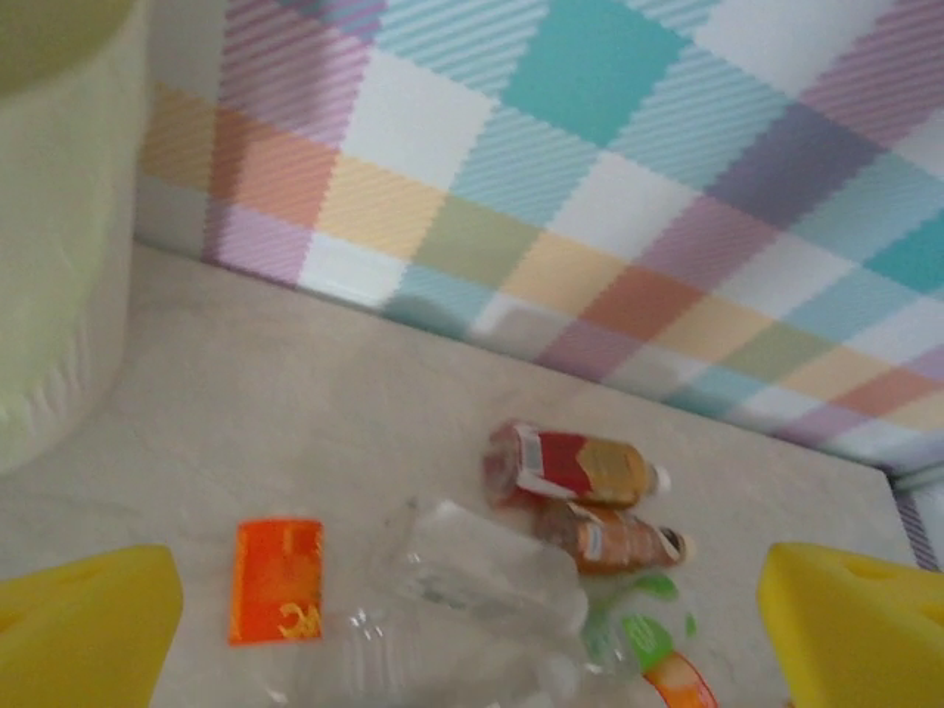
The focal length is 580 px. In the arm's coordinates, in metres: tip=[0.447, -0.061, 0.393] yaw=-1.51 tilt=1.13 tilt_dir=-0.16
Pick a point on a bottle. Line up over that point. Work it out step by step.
Bottle: at (608, 539)
Where the gripper would land: below the picture
Gap right in the picture ≈ 0.270 m
Gap up in the picture ≈ 0.131 m
Picture right, in the arm's axes = (cos(yaw), sin(yaw)) = (cos(-1.51), sin(-1.51)) = (0.061, -0.998)
Picture up, in the arm's axes = (-sin(yaw), cos(yaw)) = (0.998, 0.061)
Move = gap right × picture right + gap up × picture up = 0.270 × (0.061, -0.998) + 0.131 × (0.998, 0.061) = (0.147, -0.261) m
New position = tip + move = (0.447, -0.061) + (0.147, -0.261) = (0.594, -0.322) m
Distance to move = √(0.147² + (-0.261)²) = 0.300 m
Lined up before moving (within 0.02 m)? 0.300 ≥ 0.02, so no
